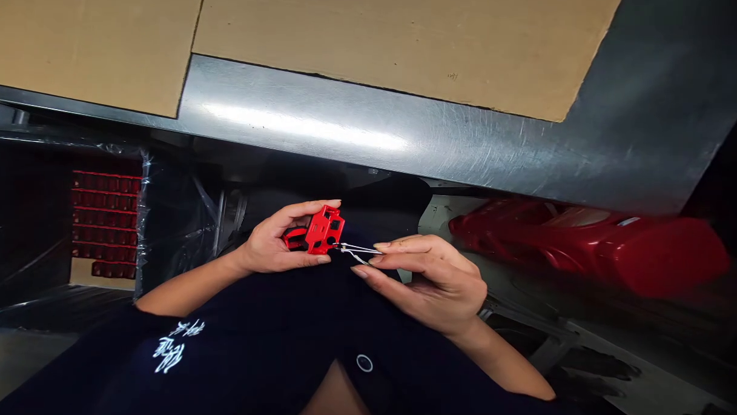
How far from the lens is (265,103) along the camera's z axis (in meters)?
0.205

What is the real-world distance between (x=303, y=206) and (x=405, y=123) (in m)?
0.197

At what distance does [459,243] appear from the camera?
1.267 m

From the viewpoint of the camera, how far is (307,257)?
0.623 feet

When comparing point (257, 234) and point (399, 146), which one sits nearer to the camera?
point (257, 234)

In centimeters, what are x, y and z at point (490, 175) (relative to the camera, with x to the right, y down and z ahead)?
(15.5, -5.9, 31.5)

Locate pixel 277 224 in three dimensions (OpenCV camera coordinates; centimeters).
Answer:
(-9.0, 2.4, 17.9)

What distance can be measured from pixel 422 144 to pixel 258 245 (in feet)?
0.856

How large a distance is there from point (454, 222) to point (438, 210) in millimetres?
117

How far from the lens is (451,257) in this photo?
191mm

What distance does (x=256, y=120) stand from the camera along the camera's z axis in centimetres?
20.6

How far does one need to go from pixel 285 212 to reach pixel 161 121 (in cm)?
22.6

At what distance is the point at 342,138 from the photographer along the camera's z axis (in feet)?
0.799

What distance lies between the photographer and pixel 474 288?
0.581ft

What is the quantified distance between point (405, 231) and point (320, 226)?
1.209 ft

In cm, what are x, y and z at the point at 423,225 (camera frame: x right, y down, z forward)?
(29.8, 13.3, 125.3)

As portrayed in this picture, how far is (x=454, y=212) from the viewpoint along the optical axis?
132.2 cm

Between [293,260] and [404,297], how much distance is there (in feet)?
0.347

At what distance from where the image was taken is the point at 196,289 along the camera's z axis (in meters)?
0.184
